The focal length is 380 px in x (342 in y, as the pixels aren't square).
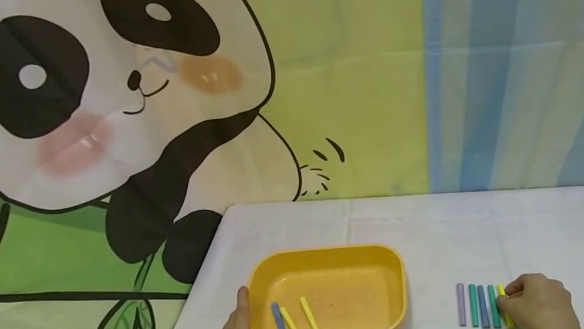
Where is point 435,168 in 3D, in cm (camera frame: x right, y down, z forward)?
(26.7, 0.7, 67.8)

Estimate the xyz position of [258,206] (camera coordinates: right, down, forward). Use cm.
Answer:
(-6.8, 10.0, 83.5)

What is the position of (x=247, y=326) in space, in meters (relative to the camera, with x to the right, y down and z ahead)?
(-0.060, 0.247, 0.535)

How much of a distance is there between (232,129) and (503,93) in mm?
451

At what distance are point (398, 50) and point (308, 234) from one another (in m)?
0.413

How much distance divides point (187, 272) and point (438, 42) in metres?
0.594

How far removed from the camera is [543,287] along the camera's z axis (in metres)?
0.430

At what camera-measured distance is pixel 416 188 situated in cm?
72.8

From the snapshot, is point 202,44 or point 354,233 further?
point 354,233

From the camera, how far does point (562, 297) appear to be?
1.375 ft

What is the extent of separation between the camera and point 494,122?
0.564 meters

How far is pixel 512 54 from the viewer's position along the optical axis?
0.475m

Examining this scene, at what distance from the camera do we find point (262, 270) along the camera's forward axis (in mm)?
642

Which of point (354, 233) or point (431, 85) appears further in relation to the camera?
point (354, 233)

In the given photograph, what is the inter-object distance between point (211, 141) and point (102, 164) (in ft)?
0.606

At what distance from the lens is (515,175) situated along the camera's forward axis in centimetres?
64.5

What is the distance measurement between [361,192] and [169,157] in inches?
14.01

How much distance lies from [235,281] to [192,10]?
0.481 m

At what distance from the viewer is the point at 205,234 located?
2.556 ft

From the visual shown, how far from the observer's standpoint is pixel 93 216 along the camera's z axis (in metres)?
0.573
